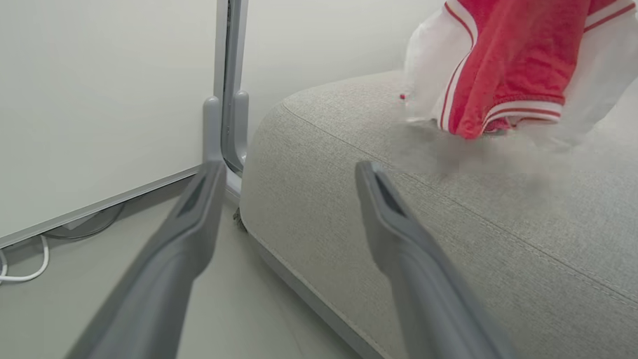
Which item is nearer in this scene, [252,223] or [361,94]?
[361,94]

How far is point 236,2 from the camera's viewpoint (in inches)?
24.49

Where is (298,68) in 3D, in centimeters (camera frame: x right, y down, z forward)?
(-5.2, -28.2, 84.5)

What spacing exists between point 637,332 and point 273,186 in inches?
15.32

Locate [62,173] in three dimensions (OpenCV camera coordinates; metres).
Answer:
(-0.418, -0.008, 0.533)

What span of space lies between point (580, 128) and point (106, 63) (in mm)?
619

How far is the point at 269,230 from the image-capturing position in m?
0.521

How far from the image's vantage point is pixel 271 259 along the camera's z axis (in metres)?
0.561

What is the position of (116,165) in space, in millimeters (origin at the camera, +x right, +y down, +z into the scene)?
(-367, -25, 599)

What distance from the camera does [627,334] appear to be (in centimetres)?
26.8

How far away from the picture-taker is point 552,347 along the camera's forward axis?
292mm

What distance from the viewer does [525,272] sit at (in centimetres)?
30.3

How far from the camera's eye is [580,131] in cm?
33.0

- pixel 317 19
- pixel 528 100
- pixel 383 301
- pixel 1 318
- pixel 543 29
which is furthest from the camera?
pixel 317 19

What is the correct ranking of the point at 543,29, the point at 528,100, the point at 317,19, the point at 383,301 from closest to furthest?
the point at 543,29, the point at 528,100, the point at 383,301, the point at 317,19

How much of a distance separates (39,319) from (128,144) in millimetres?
300

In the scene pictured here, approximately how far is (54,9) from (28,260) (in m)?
0.428

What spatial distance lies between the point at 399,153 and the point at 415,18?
3.100ft

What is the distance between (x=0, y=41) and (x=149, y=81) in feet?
0.701

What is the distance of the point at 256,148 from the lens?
514 mm

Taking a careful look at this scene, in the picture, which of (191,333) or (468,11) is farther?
(191,333)

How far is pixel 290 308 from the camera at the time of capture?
1.973 ft

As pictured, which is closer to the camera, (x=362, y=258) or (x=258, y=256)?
(x=362, y=258)
